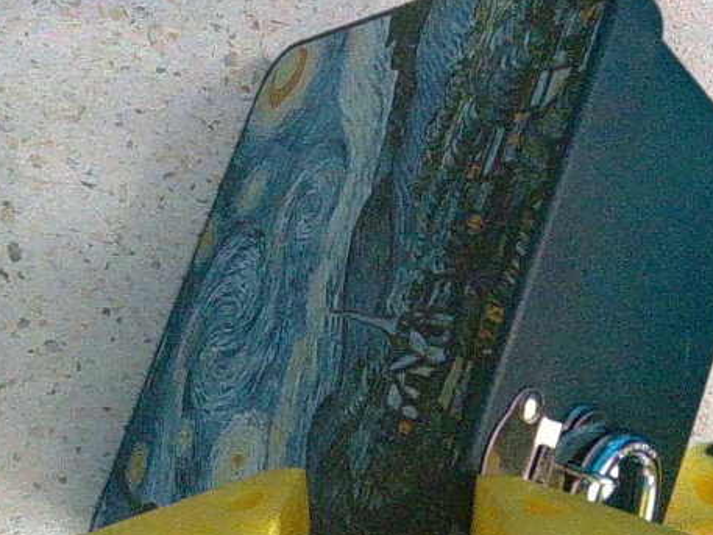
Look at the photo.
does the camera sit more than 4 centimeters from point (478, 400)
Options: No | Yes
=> Yes
